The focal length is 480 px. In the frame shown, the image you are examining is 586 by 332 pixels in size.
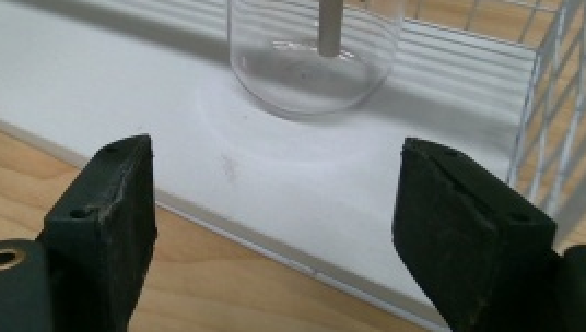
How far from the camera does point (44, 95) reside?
214 millimetres

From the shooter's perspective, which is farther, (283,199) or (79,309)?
(283,199)

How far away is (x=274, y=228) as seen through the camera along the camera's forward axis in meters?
0.169

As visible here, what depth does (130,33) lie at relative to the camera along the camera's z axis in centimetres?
24.6

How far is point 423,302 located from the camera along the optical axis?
155 mm

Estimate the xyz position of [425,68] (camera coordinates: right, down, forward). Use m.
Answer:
(0.061, -0.045, 0.229)

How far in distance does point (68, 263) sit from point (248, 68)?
13.8cm

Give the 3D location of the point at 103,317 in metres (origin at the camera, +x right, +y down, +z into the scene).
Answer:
(-0.030, 0.024, 0.072)

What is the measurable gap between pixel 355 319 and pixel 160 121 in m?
0.113

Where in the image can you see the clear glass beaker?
(318,16)

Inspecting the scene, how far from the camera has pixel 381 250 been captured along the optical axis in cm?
16.5

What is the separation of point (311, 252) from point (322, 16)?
0.081 m

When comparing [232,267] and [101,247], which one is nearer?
[101,247]

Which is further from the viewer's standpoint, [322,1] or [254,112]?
[254,112]

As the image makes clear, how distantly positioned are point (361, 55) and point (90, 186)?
130mm

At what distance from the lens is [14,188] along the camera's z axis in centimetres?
19.7

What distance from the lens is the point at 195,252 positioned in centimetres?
18.0

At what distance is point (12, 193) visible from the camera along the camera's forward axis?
0.641 ft
